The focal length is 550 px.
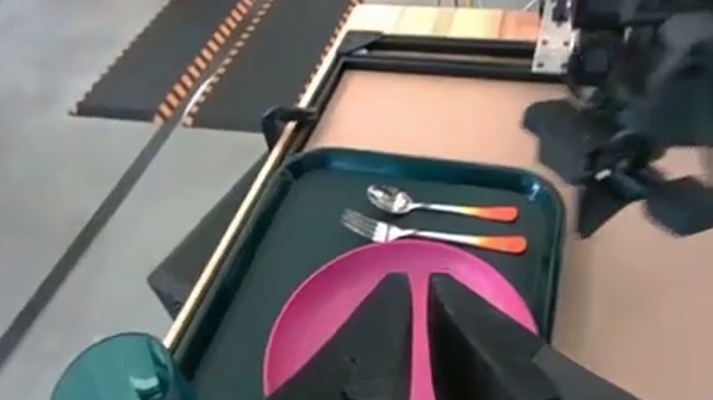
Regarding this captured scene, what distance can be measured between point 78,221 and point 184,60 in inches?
40.52

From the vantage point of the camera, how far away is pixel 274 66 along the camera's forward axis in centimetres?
256.7

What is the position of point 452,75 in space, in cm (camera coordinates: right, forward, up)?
(15.7, 89.6, 20.4)

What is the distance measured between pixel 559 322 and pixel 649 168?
189 mm

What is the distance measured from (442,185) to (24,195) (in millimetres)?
2103

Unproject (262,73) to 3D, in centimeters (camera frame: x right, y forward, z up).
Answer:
(-43.4, 254.6, 58.4)

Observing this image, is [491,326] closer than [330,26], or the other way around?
[491,326]

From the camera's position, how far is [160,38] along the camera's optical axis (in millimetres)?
2931

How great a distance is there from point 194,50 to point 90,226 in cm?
114.1

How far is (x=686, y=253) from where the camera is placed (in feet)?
1.964

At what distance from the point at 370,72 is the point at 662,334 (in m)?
0.607

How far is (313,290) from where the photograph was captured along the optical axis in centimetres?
58.4

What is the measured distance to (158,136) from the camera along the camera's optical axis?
2.376 metres

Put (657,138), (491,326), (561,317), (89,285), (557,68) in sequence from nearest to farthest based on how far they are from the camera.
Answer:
(491,326)
(657,138)
(561,317)
(557,68)
(89,285)

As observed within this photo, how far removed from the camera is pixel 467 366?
0.073 m

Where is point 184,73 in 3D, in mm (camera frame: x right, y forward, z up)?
(-826, 2650, 607)

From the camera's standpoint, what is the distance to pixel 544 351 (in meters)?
0.071

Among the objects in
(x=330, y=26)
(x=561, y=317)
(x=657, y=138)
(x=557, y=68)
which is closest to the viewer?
(x=657, y=138)

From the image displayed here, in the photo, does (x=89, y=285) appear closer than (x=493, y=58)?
No

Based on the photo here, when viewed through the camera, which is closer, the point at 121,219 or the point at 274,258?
the point at 274,258

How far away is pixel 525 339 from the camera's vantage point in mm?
75

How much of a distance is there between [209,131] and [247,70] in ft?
1.365

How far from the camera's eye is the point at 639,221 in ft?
2.098
